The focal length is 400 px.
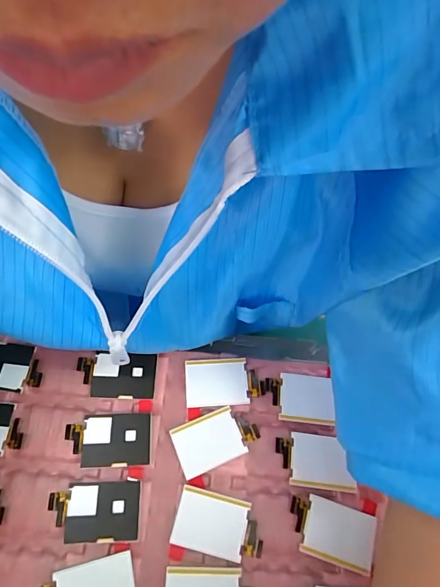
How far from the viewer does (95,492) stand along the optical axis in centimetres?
26.4

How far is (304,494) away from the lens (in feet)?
0.906

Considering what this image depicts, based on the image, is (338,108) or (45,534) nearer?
(338,108)

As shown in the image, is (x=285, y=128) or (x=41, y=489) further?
(x=41, y=489)

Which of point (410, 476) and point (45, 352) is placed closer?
point (410, 476)

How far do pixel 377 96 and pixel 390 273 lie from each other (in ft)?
0.244

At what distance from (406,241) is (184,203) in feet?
0.335

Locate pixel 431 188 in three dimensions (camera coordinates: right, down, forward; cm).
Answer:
(7.8, -3.9, 14.8)

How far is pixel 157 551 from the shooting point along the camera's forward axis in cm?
25.8

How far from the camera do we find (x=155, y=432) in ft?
0.953

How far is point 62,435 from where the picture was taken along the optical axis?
284 millimetres

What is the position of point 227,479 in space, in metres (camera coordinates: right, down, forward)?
(0.005, 0.129, 0.280)

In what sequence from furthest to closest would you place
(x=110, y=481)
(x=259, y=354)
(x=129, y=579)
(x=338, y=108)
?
(x=259, y=354)
(x=110, y=481)
(x=129, y=579)
(x=338, y=108)

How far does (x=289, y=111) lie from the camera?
0.147 m

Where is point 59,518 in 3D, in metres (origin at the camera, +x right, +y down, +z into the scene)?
(-0.103, 0.144, 0.258)

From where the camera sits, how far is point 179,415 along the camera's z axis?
0.973 feet

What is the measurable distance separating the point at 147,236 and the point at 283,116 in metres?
0.125

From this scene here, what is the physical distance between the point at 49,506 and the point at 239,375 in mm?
153

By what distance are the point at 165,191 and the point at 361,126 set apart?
129mm

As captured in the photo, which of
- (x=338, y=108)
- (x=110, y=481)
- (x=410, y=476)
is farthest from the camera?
(x=110, y=481)

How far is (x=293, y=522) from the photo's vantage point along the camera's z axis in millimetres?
268

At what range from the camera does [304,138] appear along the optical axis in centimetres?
14.7

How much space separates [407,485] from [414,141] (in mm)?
156
